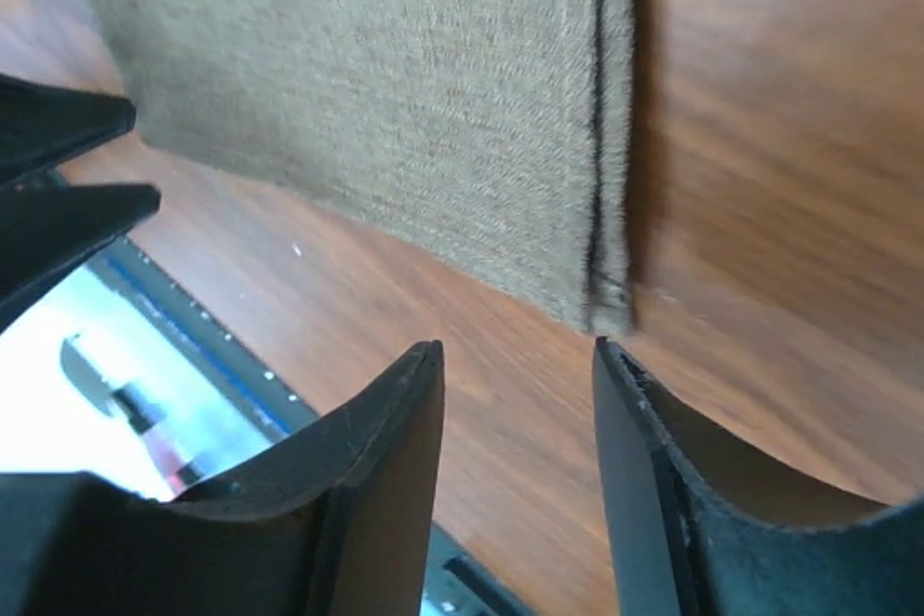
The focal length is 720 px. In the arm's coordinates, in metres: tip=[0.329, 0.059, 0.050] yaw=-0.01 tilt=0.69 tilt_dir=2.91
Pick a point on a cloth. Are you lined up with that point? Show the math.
Cloth: pixel (373, 17)
Going straight down, the gripper lands at: (622, 255)
Error right in the picture ≈ -0.082 m
Error up in the picture ≈ 0.037 m
Picture right, in the arm's axes = (cos(yaw), sin(yaw)) = (cos(-0.01), sin(-0.01)) = (1.000, -0.010)
Picture up, in the arm's axes = (-sin(yaw), cos(yaw)) = (0.010, 1.000)
Move = error right * picture right + error up * picture up = -0.082 * (1.000, -0.010) + 0.037 * (0.010, 1.000) = (-0.082, 0.038) m
Target = tip + move = (0.329, 0.059) + (-0.082, 0.038) = (0.247, 0.097) m
Distance to move = sqrt((-0.082)^2 + 0.038^2) = 0.090 m
Lined up (within 0.02 m)? 0.090 >= 0.02, so no
